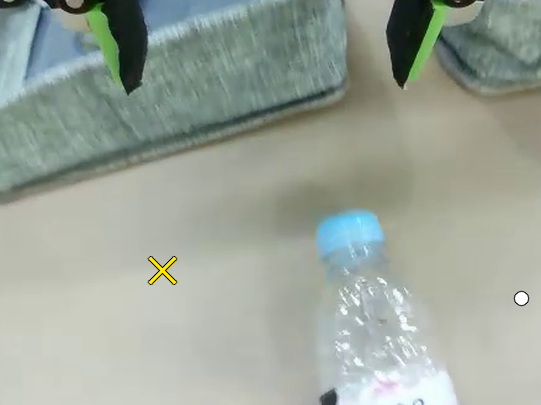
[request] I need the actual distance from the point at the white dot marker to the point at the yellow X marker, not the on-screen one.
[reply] about 0.200 m
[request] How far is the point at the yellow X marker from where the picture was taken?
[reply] about 0.250 m
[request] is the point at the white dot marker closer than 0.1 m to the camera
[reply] no
